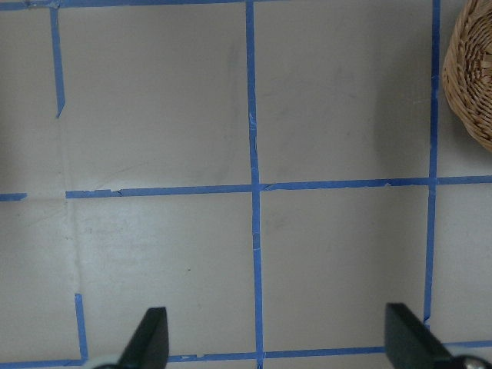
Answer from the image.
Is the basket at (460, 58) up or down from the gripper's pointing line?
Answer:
Up.
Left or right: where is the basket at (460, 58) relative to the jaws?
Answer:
Right.
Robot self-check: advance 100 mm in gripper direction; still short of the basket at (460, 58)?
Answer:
Yes.
